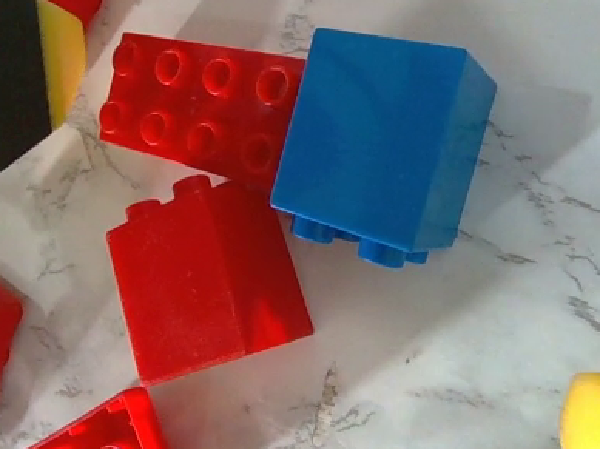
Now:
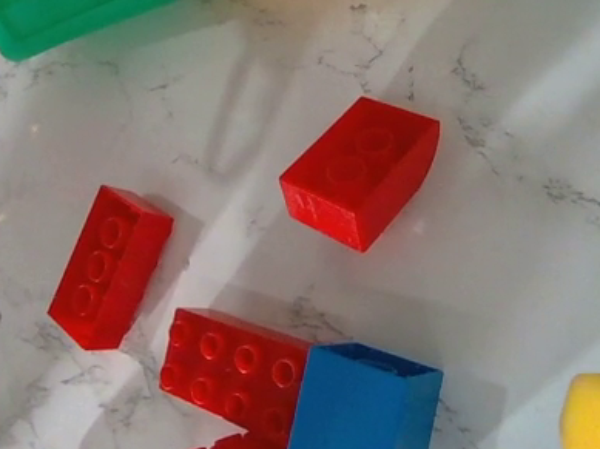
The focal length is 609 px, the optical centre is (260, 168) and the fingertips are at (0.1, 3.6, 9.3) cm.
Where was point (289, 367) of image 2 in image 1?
[280, 77]
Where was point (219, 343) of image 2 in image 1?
[181, 61]
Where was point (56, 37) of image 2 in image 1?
out of view
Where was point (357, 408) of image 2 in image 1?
[385, 98]
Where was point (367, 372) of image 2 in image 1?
[402, 47]
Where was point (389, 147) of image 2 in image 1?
out of view
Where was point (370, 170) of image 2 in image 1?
out of view
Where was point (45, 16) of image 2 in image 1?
out of view
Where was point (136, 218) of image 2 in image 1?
out of view
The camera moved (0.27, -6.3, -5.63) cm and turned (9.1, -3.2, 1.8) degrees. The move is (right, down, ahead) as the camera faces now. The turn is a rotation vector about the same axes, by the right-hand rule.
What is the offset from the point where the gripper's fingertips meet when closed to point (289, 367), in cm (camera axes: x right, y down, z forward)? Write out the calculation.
Same point in image 1: (280, 77)
Lens distortion: small
Corrected for the turn = (280, 77) rotated by (-9.1, 3.2, -1.8) degrees = (312, 173)
Parallax in y = 173 - 367 = -194 px
Pixels from centre = 173 - 168 = 5 px
Depth = (focal length * move down - pixels from centre * move ahead) / parallax = (609 * (-6.3) - 5 * (-5.63)) / (-194) = (-3836.7 - (-28.15)) / (-194) = -3808.55 / (-194) = 19.6 cm
Right of the camera = (x - centre x) * depth / focal length = (289 - 260) * 19.6 / 609 = 0.9 cm
Down from the camera = (y - centre y) * depth / focal length = (367 - 168) * 19.6 / 609 = 6.4 cm
Offset = (right, down, depth) - fingertips = (0.9, 6.4, 19.6) - (0.1, 3.6, 9.3) = (0.8, 2.8, 10.3) cm
Between the fingers? no
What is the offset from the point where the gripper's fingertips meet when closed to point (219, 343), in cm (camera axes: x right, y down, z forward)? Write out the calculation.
Same point in image 1: (181, 61)
Lens distortion: small
Corrected for the turn = (181, 61) rotated by (-9.1, 3.2, -1.8) degrees = (215, 161)
Parallax in y = 161 - 343 = -182 px
Pixels from centre = 161 - 168 = -7 px
Depth = (focal length * move down - pixels from centre * move ahead) / parallax = (609 * (-6.3) - (-7) * (-5.63)) / (-182) = (-3836.7 - 39.41) / (-182) = -3876.11 / (-182) = 21.3 cm
Right of the camera = (x - centre x) * depth / focal length = (219 - 260) * 21.3 / 609 = -1.4 cm
Down from the camera = (y - centre y) * depth / focal length = (343 - 168) * 21.3 / 609 = 6.1 cm
Offset = (right, down, depth) - fingertips = (-1.4, 6.1, 21.3) - (0.1, 3.6, 9.3) = (-1.5, 2.5, 12.0) cm
Between the fingers? no
